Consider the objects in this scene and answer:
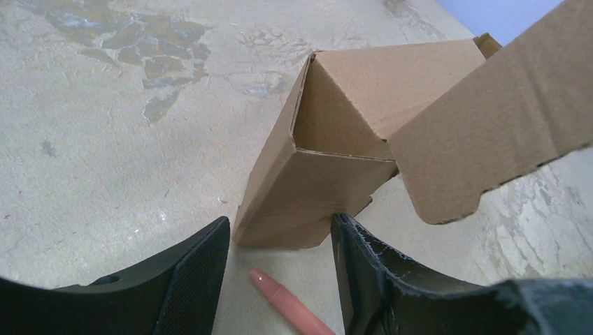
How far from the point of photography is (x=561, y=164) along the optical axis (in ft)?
1.299

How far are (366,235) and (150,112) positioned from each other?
0.515 feet

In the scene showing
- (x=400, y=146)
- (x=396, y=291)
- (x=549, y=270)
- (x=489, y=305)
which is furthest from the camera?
(x=549, y=270)

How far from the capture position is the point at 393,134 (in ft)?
0.361

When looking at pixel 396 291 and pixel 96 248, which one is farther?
pixel 96 248

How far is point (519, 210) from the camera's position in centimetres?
30.0

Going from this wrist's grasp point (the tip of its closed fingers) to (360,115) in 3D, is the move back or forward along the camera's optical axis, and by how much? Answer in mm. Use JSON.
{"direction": "back", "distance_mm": 29}

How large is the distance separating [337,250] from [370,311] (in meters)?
0.053

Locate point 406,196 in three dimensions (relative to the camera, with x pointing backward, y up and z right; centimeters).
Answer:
(-24.7, -2.3, 8.7)

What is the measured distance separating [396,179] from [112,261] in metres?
0.206

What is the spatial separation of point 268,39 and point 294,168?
0.221 metres

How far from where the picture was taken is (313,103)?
13.1cm

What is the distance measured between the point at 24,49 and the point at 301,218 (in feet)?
0.651

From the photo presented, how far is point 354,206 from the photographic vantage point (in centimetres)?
14.0

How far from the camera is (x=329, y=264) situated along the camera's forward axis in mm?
187

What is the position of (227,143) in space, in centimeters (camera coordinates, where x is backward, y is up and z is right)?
(-20.5, 1.7, -4.9)

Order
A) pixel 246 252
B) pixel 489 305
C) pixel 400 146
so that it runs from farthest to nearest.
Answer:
pixel 246 252 > pixel 400 146 > pixel 489 305

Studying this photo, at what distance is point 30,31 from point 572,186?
557mm

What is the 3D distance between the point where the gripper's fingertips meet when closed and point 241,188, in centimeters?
5.3

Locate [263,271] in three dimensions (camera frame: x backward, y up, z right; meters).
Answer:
(-0.169, -0.057, -0.021)

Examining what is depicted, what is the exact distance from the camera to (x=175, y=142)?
19.0 cm

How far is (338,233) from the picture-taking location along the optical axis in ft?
0.456

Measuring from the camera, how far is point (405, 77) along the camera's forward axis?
0.152 metres

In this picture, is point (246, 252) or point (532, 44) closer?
point (532, 44)

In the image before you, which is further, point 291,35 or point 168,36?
point 291,35

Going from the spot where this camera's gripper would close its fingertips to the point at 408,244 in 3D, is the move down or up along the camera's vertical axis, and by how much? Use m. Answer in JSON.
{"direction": "down", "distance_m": 0.031}

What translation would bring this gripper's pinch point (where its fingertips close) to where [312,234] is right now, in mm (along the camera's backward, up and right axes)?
(-17, -12, 14)
